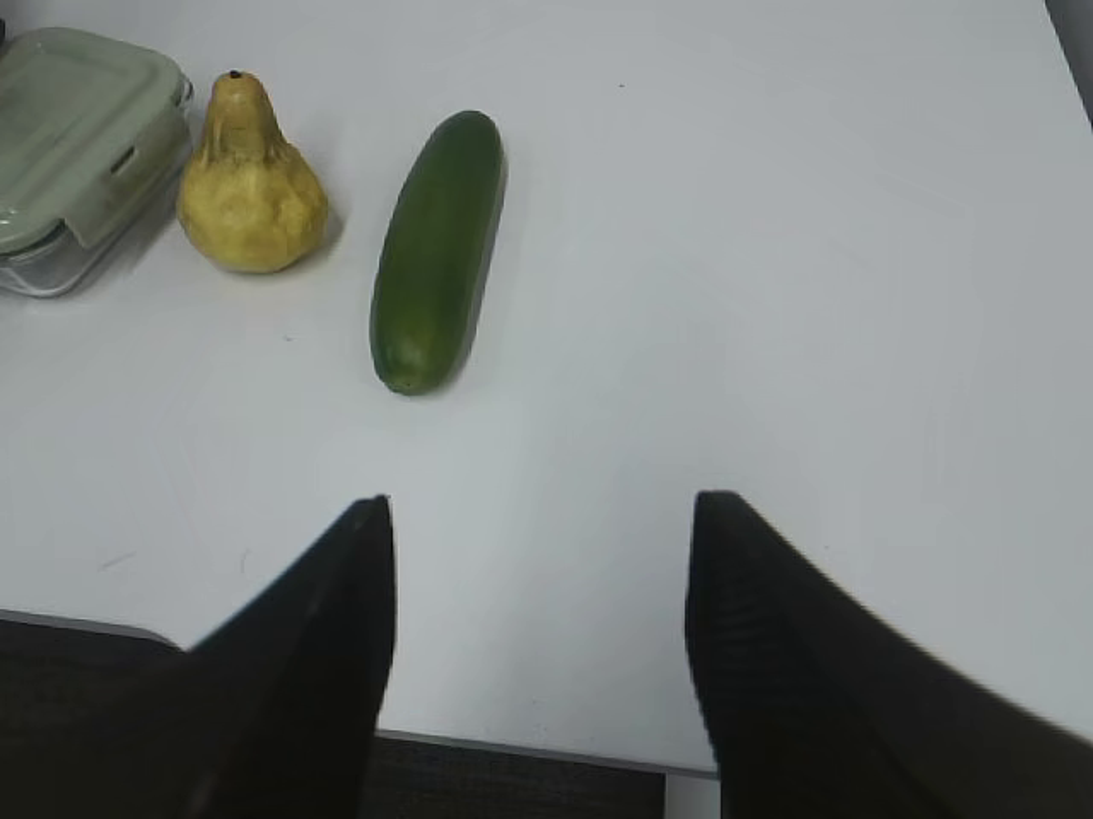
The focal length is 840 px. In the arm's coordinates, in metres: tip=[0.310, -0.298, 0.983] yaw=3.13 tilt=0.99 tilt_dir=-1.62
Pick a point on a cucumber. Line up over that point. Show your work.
Cucumber: pixel (439, 248)
Spot straight below the gripper: (500, 769)
Error right in the picture ≈ -0.034 m
Error up in the picture ≈ 0.217 m
Picture right, in the arm's axes = (cos(yaw), sin(yaw)) = (cos(3.13), sin(3.13)) = (-1.000, 0.012)
Picture up, in the arm's axes = (-sin(yaw), cos(yaw)) = (-0.012, -1.000)
Move = error right × picture right + error up × picture up = -0.034 × (-1.000, 0.012) + 0.217 × (-0.012, -1.000) = (0.031, -0.217) m
Target = tip + move = (0.310, -0.298) + (0.031, -0.217) = (0.341, -0.515) m
Distance to move = √(0.031² + (-0.217)²) = 0.219 m
Already lined up (within 0.02 m)? 0.219 ≥ 0.02, so no
